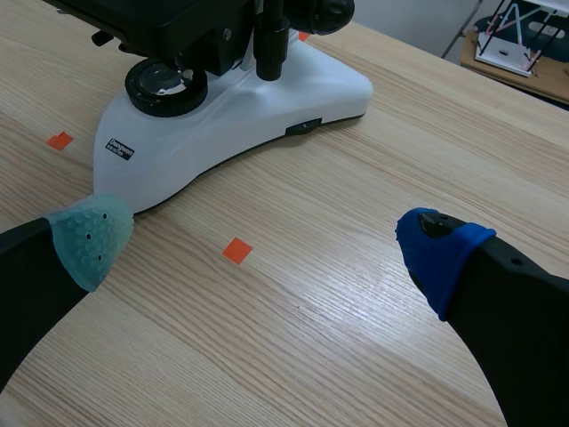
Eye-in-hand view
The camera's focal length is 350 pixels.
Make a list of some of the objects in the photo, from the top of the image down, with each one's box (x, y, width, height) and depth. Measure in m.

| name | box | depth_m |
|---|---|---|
| white metal stand | [475, 0, 94, 77] | 0.982 |
| white and black microscope | [45, 0, 328, 213] | 0.301 |
| orange tape square | [45, 132, 29, 18] | 0.341 |
| orange tape square | [222, 238, 30, 26] | 0.303 |

